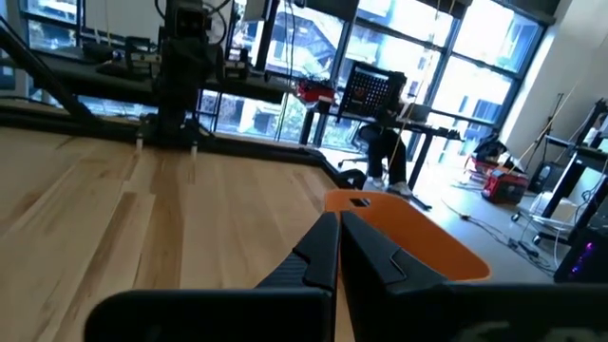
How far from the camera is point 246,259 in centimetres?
38.5

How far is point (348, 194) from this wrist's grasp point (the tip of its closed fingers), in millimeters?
364

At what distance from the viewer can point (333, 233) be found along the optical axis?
8.4 cm

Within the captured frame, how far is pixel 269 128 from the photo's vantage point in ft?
11.230

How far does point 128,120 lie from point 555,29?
5.319 meters

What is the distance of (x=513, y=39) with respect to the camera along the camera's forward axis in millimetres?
4202

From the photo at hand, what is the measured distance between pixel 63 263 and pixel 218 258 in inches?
6.05

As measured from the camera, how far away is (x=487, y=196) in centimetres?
376.0

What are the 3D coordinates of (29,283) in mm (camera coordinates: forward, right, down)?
(278, -254, 102)

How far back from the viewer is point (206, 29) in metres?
0.497

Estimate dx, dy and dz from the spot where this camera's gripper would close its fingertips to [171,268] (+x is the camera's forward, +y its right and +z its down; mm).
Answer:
(230, -163, 88)

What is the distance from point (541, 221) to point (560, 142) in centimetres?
198.1

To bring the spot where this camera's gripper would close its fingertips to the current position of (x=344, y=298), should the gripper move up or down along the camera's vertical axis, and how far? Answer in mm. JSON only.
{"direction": "down", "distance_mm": 131}

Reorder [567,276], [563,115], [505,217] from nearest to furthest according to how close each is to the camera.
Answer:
[567,276] → [505,217] → [563,115]

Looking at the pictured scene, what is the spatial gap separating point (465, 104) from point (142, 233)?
480.6 cm

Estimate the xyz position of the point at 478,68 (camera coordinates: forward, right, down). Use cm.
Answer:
(425.6, 233.9, -142.3)

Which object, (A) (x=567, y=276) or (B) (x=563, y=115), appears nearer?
(A) (x=567, y=276)

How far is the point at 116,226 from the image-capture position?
38.0cm

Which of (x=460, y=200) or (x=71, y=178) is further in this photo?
(x=460, y=200)

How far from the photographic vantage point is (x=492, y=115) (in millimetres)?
4537

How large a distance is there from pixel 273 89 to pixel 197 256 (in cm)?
75.4

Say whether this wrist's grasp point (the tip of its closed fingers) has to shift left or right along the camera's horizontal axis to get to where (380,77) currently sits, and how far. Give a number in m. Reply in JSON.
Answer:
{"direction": "right", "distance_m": 0.555}

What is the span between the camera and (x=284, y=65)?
3474 millimetres

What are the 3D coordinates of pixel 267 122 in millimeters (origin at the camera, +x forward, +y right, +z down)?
(3396, -463, -542)

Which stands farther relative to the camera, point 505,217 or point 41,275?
point 505,217

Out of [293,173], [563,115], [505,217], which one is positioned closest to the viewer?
[293,173]

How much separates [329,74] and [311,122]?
41.61 inches
